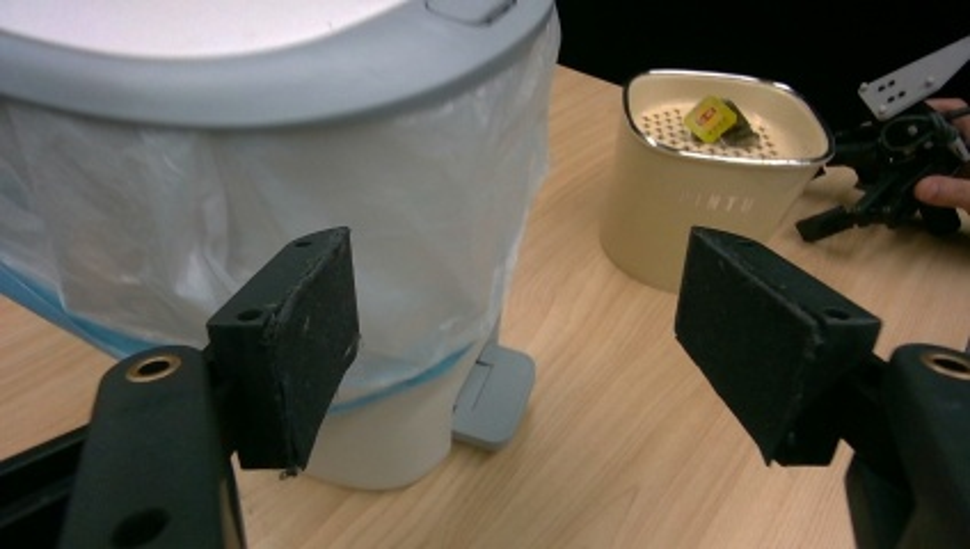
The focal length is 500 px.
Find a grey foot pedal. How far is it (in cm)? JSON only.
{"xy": [497, 396], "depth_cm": 30.7}
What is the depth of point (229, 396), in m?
0.070
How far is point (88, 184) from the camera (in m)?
0.130
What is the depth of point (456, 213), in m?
0.158
